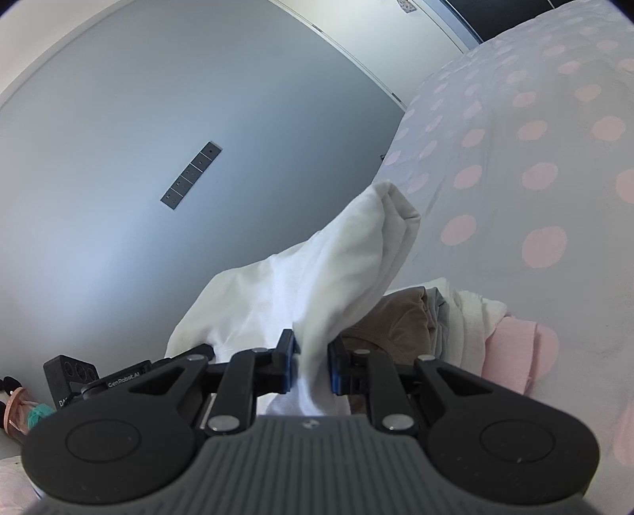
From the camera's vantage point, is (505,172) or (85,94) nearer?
(505,172)

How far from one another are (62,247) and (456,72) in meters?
2.017

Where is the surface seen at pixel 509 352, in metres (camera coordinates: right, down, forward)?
(0.217, 0.094, 0.264)

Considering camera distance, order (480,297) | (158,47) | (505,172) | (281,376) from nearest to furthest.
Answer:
(281,376) < (480,297) < (505,172) < (158,47)

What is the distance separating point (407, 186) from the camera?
2.430 feet

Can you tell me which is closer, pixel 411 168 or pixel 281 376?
pixel 281 376

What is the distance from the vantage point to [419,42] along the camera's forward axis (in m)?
1.634

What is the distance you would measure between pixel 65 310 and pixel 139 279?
0.470 m

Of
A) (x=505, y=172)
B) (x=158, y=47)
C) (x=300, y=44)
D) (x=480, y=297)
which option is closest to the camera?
(x=480, y=297)

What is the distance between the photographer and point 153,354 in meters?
1.342

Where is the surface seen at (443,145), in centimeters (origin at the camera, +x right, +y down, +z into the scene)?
(35.6, -32.6, 69.9)

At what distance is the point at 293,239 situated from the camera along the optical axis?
171.1 centimetres

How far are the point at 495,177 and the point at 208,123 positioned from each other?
5.102 feet

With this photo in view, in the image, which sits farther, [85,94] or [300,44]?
[300,44]

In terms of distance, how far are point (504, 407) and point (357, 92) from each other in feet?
7.995

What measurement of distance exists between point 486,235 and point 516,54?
0.759 meters

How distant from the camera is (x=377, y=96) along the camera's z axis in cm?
212.5

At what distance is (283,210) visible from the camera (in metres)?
1.695

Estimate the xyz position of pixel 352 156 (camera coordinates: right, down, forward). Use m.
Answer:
(0.282, -0.759, 1.945)

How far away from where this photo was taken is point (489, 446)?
45 millimetres

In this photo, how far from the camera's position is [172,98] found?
1.411 meters

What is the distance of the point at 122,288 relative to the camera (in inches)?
50.90

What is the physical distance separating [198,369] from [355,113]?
227.3 centimetres
